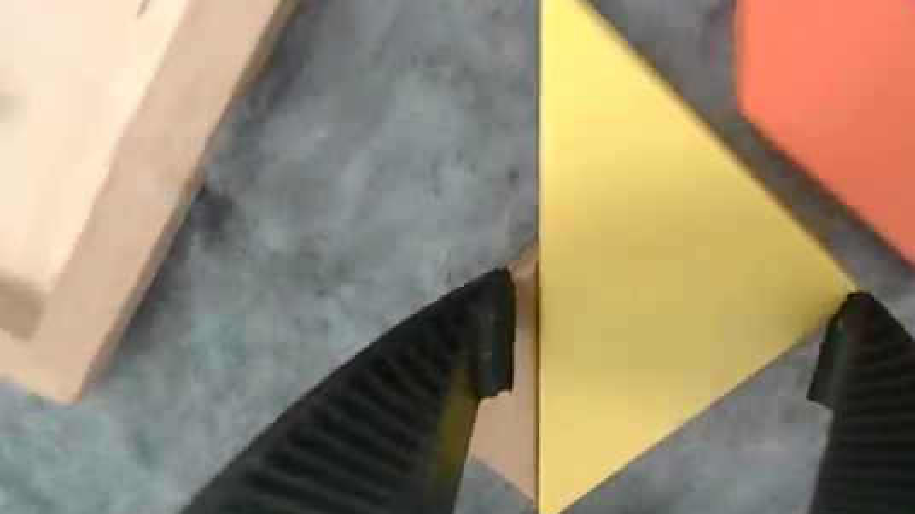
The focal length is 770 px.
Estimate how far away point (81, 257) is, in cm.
12.1
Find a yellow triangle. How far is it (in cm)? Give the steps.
Pixel: (680, 279)
Endpoints: (539, 243), (817, 244)
Size in the image = √((817 - 539)² + (244 - 243)²) = 278 px
Real size ≈ 4.0 cm
Depth = focal length × real size / size in the image = 770 × 4.0 / 278 = 11.1 cm
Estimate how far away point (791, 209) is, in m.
0.121
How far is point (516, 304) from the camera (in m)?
0.118
